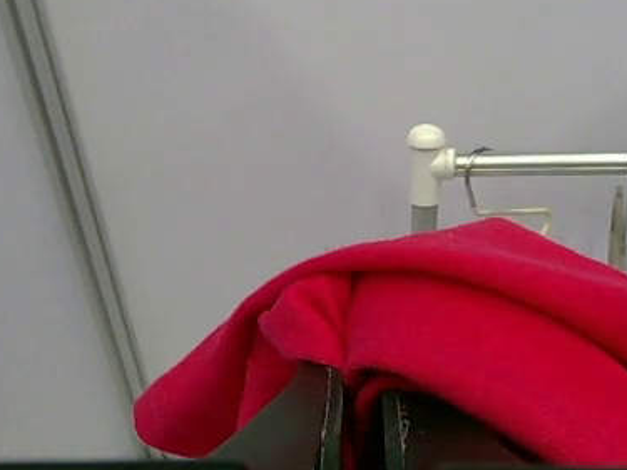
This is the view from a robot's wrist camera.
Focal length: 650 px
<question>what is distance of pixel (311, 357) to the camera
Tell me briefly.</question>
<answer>Approximately 10.8 cm.</answer>
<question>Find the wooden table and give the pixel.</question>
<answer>I can't find the wooden table in this picture.</answer>
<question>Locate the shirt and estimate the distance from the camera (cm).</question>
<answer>(594, 340), 9.5 cm</answer>
